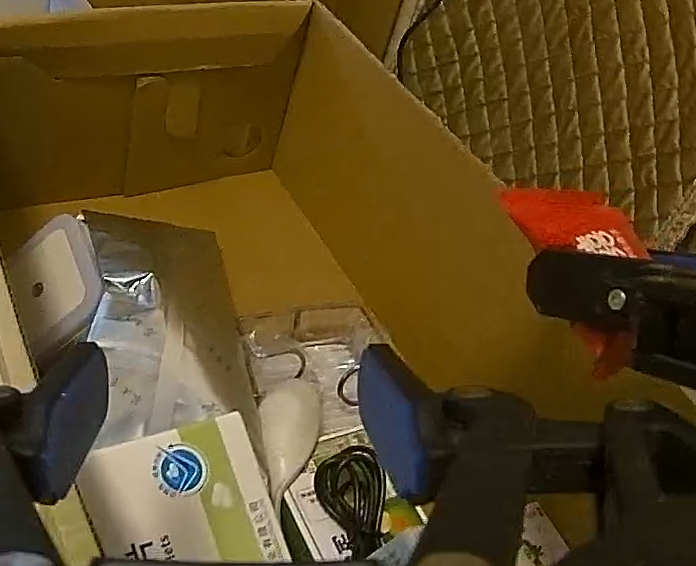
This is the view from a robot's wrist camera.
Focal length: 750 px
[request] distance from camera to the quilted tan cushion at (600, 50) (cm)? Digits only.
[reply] 67.6
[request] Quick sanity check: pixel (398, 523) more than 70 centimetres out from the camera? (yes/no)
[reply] no
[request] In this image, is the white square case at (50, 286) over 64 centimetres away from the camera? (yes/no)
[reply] no
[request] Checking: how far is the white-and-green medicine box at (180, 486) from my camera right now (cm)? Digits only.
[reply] 24.6
